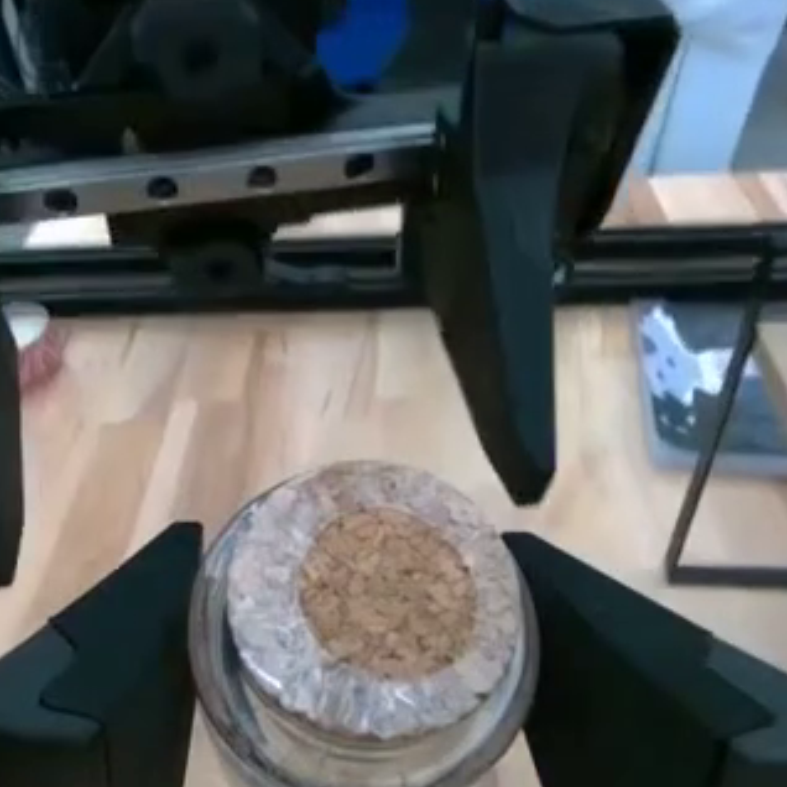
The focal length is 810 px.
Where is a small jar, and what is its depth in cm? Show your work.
Position in the image: (362, 617)
Endpoints: (205, 711), (524, 584)
Size in the image = √((524 − 205)² + (711 − 584)²) = 343 px
Physical size ≈ 3.6 cm
Depth = focal length × physical size / size in the image = 810 × 3.6 / 343 = 8.5 cm
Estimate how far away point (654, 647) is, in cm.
7.2
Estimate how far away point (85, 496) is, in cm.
47.6
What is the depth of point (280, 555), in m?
0.083
